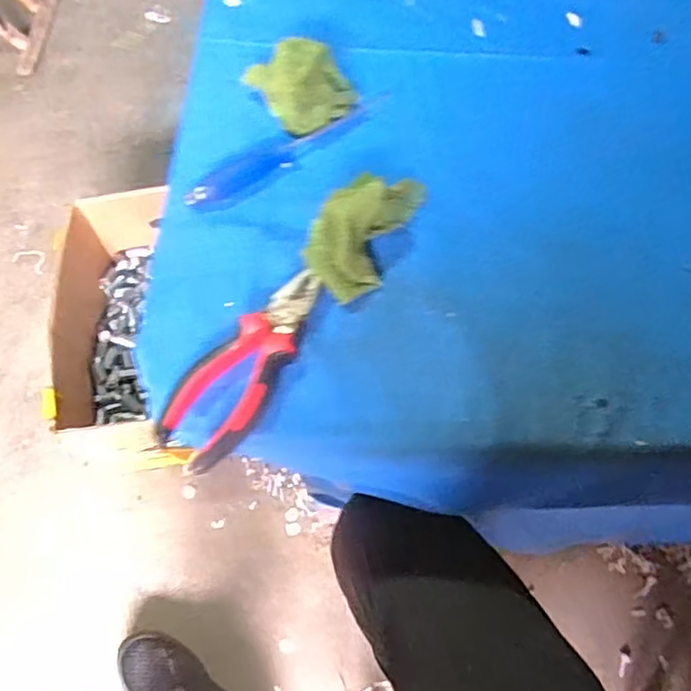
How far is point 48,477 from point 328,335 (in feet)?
2.779

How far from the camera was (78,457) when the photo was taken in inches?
42.32

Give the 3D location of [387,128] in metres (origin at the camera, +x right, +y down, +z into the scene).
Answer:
(0.034, -0.178, 0.512)

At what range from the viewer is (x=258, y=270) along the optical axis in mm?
458

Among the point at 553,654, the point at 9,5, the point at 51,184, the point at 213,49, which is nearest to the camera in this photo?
the point at 553,654

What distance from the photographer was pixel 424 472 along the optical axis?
1.362 feet

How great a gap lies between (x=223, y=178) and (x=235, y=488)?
0.646 metres

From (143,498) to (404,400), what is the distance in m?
0.759

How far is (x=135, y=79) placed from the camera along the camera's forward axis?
1495 millimetres

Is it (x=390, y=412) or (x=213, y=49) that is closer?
(x=390, y=412)

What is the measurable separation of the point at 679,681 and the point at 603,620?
0.120 m

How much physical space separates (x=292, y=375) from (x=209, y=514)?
674 millimetres

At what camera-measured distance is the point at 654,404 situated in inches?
15.69

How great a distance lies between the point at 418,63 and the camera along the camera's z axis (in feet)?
1.825

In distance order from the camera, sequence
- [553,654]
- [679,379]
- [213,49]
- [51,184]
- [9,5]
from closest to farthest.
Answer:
[679,379]
[553,654]
[213,49]
[51,184]
[9,5]

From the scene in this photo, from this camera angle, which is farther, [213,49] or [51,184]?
[51,184]

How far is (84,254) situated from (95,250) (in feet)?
0.073

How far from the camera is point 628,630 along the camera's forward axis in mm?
894

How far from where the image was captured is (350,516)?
0.553 m

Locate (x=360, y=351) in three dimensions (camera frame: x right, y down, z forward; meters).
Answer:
(0.010, 0.004, 0.423)

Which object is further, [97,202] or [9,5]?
[9,5]

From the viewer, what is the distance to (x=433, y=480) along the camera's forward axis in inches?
16.40

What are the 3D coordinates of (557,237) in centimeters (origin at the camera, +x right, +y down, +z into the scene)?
(16.0, -8.1, 47.2)
